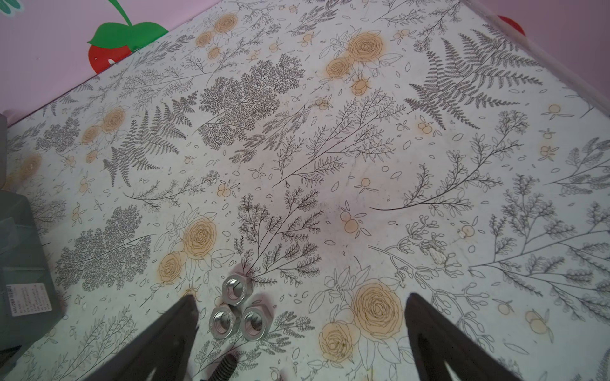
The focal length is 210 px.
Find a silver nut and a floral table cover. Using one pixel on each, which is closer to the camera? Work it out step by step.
Silver nut: pixel (255, 324), depth ≈ 18.8 cm
Floral table cover: pixel (346, 150), depth ≈ 22.5 cm
Depths: 18.8 < 22.5
Closer to the camera: silver nut
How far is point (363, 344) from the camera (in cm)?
17.0
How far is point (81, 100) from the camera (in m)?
0.351
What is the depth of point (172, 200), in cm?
25.2
